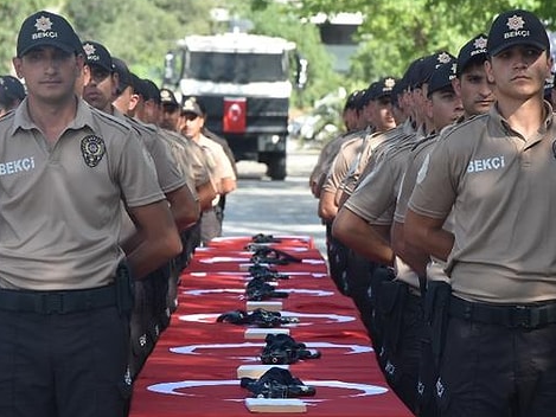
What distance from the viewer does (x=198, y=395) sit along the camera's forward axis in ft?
27.2

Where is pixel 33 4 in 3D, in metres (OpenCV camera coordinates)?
(-7.42, -6.22, 58.25)

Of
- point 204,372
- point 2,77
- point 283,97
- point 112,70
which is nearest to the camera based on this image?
point 204,372

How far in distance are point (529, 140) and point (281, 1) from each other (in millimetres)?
47070

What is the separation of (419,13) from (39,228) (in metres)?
36.5

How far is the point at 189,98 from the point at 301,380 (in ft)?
40.4

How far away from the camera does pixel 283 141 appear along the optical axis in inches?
1744

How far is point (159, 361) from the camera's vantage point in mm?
9362

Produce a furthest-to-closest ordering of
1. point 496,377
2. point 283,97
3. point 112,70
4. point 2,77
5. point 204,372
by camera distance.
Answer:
1. point 283,97
2. point 2,77
3. point 112,70
4. point 204,372
5. point 496,377

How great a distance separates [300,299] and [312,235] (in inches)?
592

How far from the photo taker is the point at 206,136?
19.9 metres

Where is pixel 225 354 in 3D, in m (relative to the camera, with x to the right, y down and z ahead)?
(-0.26, 0.74, 9.65)

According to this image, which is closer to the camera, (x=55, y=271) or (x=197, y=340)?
(x=55, y=271)

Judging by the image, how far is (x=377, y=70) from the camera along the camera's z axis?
59.7 metres

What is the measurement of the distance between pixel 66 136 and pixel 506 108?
174 cm

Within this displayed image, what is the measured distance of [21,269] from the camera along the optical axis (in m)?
7.49

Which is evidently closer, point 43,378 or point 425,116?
point 43,378

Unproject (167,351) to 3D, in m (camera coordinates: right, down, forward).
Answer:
(-0.57, 0.74, 9.86)

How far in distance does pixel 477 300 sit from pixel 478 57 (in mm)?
1606

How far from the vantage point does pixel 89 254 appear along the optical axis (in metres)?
7.51

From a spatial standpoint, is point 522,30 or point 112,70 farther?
point 112,70

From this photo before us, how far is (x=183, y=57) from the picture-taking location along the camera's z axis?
4360cm

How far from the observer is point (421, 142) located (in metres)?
9.18
